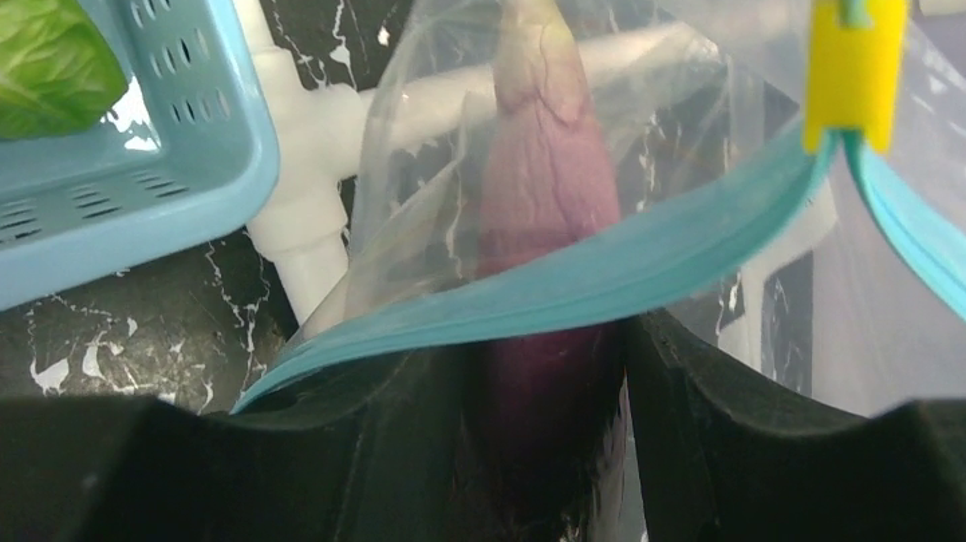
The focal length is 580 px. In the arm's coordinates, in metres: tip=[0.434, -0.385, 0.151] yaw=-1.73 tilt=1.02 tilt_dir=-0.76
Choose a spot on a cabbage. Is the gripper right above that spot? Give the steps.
Cabbage: at (60, 76)
Where the gripper would land: (342, 248)
Error right in the picture ≈ -0.089 m
Error up in the picture ≈ 0.057 m
Picture right, in the arm's axes = (cos(yaw), sin(yaw)) = (cos(-1.73), sin(-1.73)) = (-0.159, -0.987)
Picture up, in the arm's axes = (-sin(yaw), cos(yaw)) = (0.987, -0.159)
Move = error right × picture right + error up × picture up = -0.089 × (-0.159, -0.987) + 0.057 × (0.987, -0.159) = (0.070, 0.079) m
Goal = tip + move = (0.434, -0.385) + (0.070, 0.079) = (0.504, -0.306) m
Distance to move = √(0.070² + 0.079²) = 0.106 m
Lined up (within 0.02 m)? 0.106 ≥ 0.02, so no
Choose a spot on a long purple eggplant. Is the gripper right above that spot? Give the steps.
Long purple eggplant: at (545, 407)
Where the gripper would land: (342, 248)
Error right in the picture ≈ -0.021 m, after correcting for the viewing angle (in raw pixels, the point is right of the landing spot)
Error up in the picture ≈ -0.015 m
Picture right, in the arm's axes = (cos(yaw), sin(yaw)) = (cos(-1.73), sin(-1.73)) = (-0.159, -0.987)
Picture up, in the arm's axes = (-sin(yaw), cos(yaw)) = (0.987, -0.159)
Move = error right × picture right + error up × picture up = -0.021 × (-0.159, -0.987) + (-0.015) × (0.987, -0.159) = (-0.011, 0.023) m
Goal = tip + move = (0.434, -0.385) + (-0.011, 0.023) = (0.423, -0.362) m
Distance to move = √((-0.011)² + 0.023²) = 0.025 m
Lined up (within 0.02 m)? 0.025 ≥ 0.02, so no
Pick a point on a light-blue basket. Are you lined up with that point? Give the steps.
Light-blue basket: at (131, 209)
Where the gripper would land: (342, 248)
Error right in the picture ≈ -0.080 m
Error up in the picture ≈ 0.024 m
Picture right, in the arm's axes = (cos(yaw), sin(yaw)) = (cos(-1.73), sin(-1.73)) = (-0.159, -0.987)
Picture up, in the arm's axes = (-sin(yaw), cos(yaw)) = (0.987, -0.159)
Move = error right × picture right + error up × picture up = -0.080 × (-0.159, -0.987) + 0.024 × (0.987, -0.159) = (0.036, 0.075) m
Goal = tip + move = (0.434, -0.385) + (0.036, 0.075) = (0.470, -0.310) m
Distance to move = √(0.036² + 0.075²) = 0.083 m
Lined up (within 0.02 m)? 0.083 ≥ 0.02, so no
